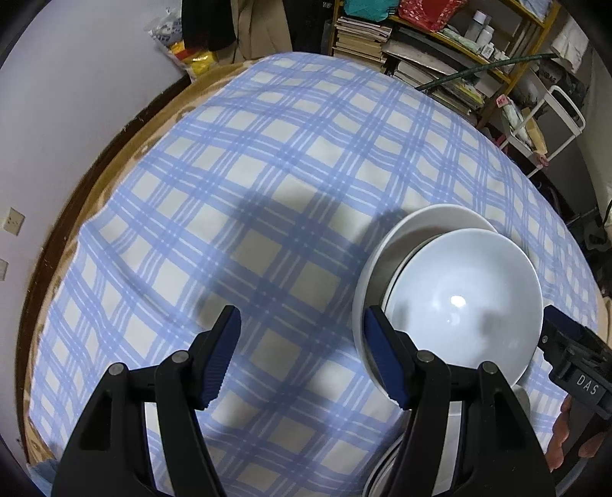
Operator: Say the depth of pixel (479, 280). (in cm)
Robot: about 12.1 cm
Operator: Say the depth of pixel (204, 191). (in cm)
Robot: about 18.7 cm
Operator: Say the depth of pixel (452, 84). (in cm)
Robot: about 56.3 cm
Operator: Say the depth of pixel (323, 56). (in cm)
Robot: about 28.8 cm
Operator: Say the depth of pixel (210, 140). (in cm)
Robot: about 20.9 cm
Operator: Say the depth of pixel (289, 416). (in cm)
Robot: about 13.9 cm
